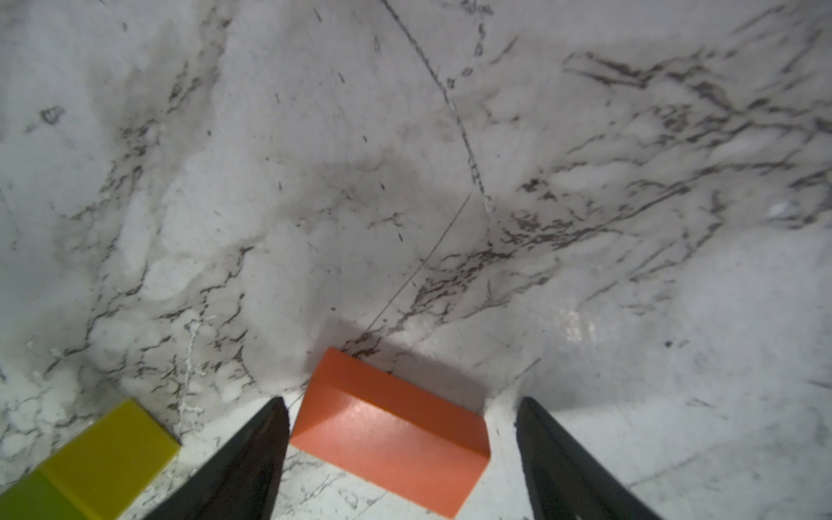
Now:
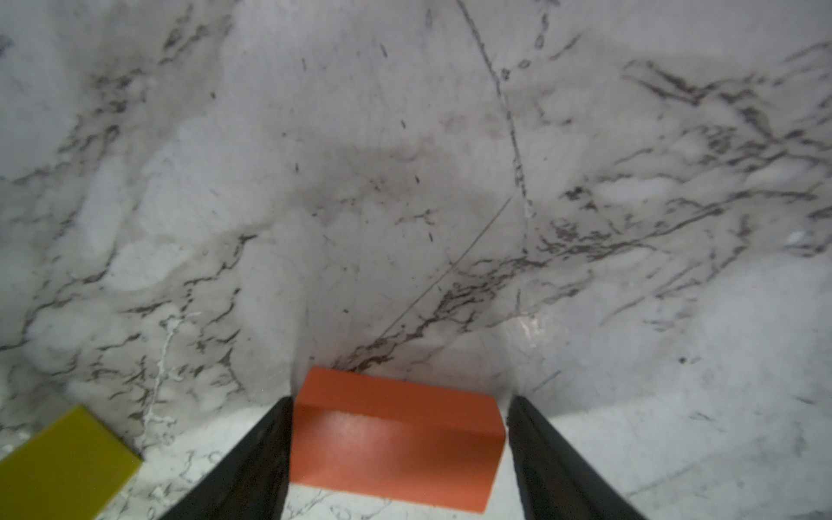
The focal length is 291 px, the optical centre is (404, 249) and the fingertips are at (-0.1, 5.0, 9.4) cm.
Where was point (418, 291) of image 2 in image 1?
[395, 287]
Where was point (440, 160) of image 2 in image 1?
[401, 167]
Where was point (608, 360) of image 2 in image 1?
[588, 346]
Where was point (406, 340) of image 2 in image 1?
[389, 334]
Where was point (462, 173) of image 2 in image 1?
[422, 177]
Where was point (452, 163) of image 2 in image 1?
[412, 168]
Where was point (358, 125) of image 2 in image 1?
[327, 144]
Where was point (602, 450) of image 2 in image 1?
[596, 439]
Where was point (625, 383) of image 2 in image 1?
[610, 369]
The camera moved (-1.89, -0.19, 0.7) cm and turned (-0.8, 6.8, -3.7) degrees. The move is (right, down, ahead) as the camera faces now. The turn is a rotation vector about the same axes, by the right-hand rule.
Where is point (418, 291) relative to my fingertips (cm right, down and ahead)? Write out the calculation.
Match in image 1: (395, 287)
Lens distortion: small
Without the rotation = (395, 287) rotated by (0.8, -6.8, 3.7) degrees = (358, 281)
Shift in x = 358 − 418 = -60 px
Pixels from centre = 358 − 404 = -46 px
Depth = (focal length × move right − pixels from centre × move ahead) ÷ shift = (291 × (-1.89) − (-46) × 0.7) ÷ (-60) = (-549.99 − (-32.2)) ÷ (-60) = -517.79 ÷ (-60) = 8.6 cm
Right of the camera = (x − centre x) × depth ÷ focal length = (418 − 404) × 8.6 ÷ 291 = 0.4 cm
Down from the camera = (y − centre y) × depth ÷ focal length = (291 − 249) × 8.6 ÷ 291 = 1.2 cm
Offset = (right, down, depth) − fingertips = (0.4, 1.2, 8.6) − (-0.1, 5.0, 9.4) = (0.5, -3.8, -0.8) cm
If I closed now, would that point be between the fingertips? no
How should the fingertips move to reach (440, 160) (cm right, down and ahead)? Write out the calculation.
Match in image 1: (401, 167)
Lens distortion: small
Without the rotation = (401, 167) rotated by (0.8, -6.8, 3.7) degrees = (372, 161)
Shift in x = 372 − 440 = -68 px
Pixels from centre = 372 − 404 = -32 px
Depth = (focal length × move right − pixels from centre × move ahead) ÷ shift = (291 × (-1.89) − (-32) × 0.7) ÷ (-68) = (-549.99 − (-22.4)) ÷ (-68) = -527.59 ÷ (-68) = 7.8 cm
Right of the camera ≈ 1.0 cm
Down from the camera ≈ -2.2 cm
Offset = (right, down, depth) − fingertips = (1.0, -2.2, 7.8) − (-0.1, 5.0, 9.4) = (1.1, -7.2, -1.6) cm
If I closed now, would that point be between the fingertips? no
